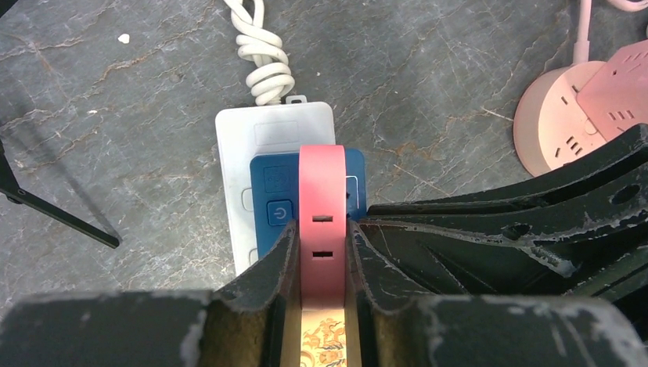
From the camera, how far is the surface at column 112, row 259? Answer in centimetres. Approx. 24.7 centimetres.
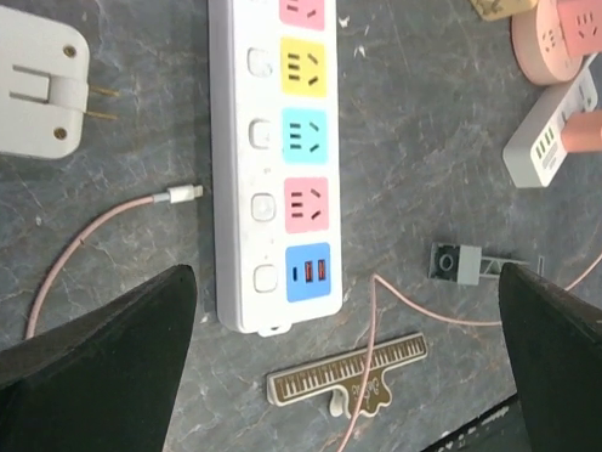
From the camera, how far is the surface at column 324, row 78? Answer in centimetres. Approx. 32.9 centimetres.
